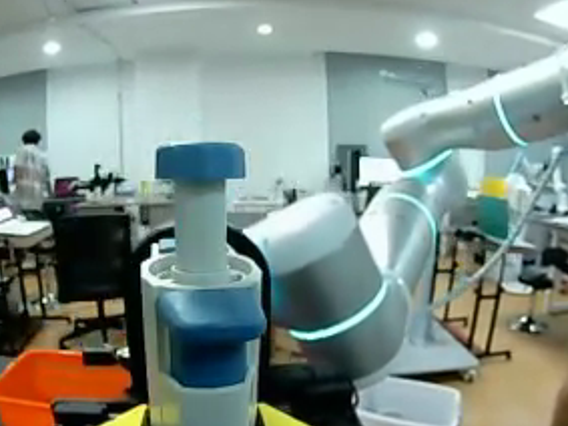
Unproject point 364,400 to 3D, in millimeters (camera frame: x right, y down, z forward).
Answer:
(364, 770, 1650)

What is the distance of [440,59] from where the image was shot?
17.503ft

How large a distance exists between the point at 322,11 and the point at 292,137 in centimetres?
194.3

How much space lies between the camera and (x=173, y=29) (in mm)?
4060

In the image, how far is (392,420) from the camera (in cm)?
133.6

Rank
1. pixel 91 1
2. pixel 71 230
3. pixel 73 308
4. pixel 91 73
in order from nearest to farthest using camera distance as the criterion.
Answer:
pixel 71 230
pixel 73 308
pixel 91 1
pixel 91 73

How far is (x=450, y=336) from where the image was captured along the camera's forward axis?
2.440m

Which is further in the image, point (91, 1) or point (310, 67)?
point (310, 67)

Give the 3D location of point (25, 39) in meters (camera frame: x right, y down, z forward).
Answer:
(-2.507, -1.851, 3.484)

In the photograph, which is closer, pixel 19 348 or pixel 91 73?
pixel 19 348

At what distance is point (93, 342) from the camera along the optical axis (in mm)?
2349

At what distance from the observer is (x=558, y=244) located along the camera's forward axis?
309.0cm

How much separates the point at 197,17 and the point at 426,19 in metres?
2.204

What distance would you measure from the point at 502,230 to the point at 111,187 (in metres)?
3.982

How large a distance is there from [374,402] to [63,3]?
3.778 meters

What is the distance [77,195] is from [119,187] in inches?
23.81

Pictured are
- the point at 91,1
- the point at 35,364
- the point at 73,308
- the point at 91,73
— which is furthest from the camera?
the point at 91,73

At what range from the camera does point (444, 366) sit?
2.065 meters

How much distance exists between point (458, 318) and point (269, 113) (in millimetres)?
3434

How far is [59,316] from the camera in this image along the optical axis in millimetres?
2725

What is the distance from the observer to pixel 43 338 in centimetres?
237.0

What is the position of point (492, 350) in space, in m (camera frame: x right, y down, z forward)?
(1.434, 0.861, 2.507)

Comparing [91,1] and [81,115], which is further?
[81,115]
